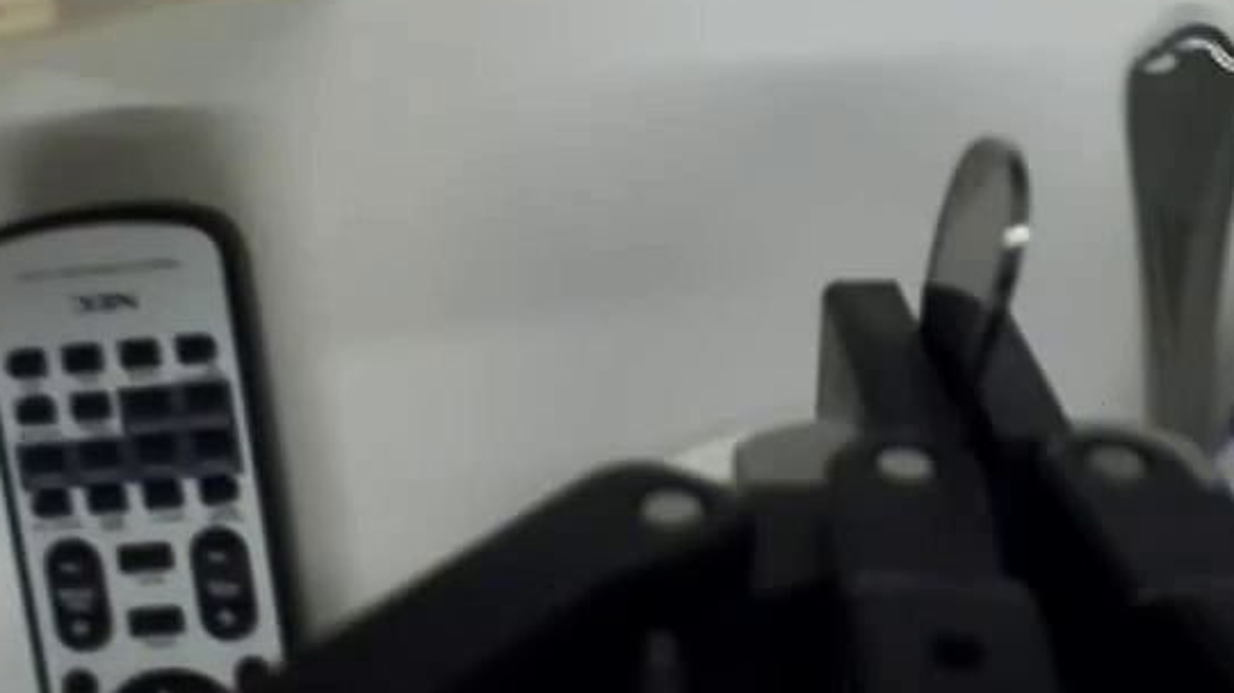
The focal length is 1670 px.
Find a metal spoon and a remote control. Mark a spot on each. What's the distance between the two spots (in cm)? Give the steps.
Metal spoon: pixel (1194, 76), depth ≈ 29.8 cm
Remote control: pixel (108, 288), depth ≈ 29.2 cm
Offset in the image plane ≈ 19.5 cm
Depth offset = 29.8 - 29.2 = 0.6 cm
Distance = √(offset in the image plane² + depth offset²) = √(19.5² + 0.6²) = 19.5 cm
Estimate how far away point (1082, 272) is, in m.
0.305
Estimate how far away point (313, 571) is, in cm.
32.4
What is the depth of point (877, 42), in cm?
30.1
